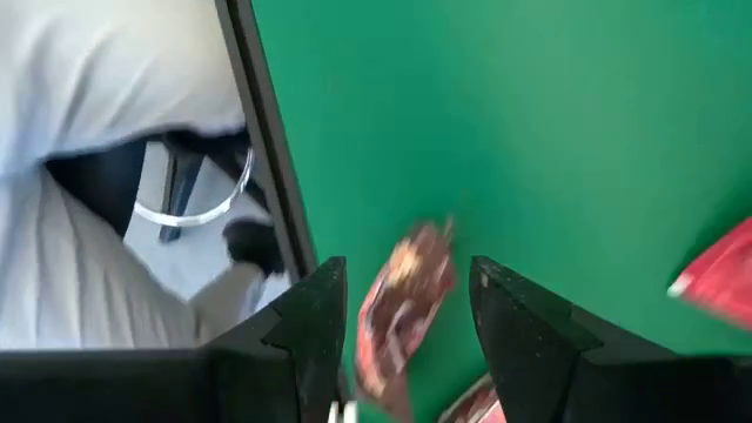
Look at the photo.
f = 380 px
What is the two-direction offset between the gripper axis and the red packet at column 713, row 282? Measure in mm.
Right: 130 millimetres / down: 28 millimetres.
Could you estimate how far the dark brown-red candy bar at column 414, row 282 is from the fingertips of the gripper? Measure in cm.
About 6.4 centimetres.
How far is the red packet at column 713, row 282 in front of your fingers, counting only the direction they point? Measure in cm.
About 4.2 centimetres.
